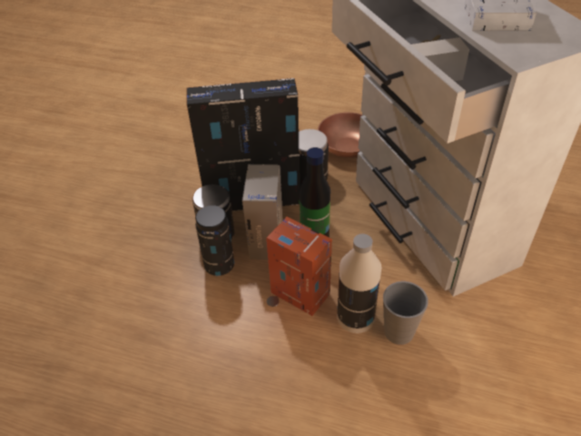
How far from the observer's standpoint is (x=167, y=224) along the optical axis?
4.173 feet

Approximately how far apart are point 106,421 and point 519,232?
2.552 feet

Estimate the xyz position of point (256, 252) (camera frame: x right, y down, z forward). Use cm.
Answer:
(-6.7, 6.9, 118.4)

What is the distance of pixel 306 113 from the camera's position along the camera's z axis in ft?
5.003

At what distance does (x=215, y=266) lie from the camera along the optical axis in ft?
3.760

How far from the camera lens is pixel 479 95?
79.0 cm

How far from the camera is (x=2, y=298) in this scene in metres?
1.152

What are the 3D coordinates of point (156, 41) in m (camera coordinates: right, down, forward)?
(-0.398, -0.525, 1.784)

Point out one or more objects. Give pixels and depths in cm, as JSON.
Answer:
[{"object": "jar", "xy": [214, 240], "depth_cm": 109.1}, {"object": "bottle", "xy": [359, 286], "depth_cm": 97.6}, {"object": "box", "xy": [300, 265], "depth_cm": 101.8}]

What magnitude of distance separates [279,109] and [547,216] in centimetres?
61.4

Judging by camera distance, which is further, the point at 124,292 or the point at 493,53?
the point at 124,292

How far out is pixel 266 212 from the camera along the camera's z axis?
1.097m

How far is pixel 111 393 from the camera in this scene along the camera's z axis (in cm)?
101.0

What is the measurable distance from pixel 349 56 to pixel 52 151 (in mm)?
837

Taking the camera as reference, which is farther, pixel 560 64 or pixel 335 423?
pixel 335 423

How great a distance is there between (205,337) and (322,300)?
22.5cm

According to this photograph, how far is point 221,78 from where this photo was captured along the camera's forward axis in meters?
1.641

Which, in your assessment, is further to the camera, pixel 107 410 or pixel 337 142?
pixel 337 142
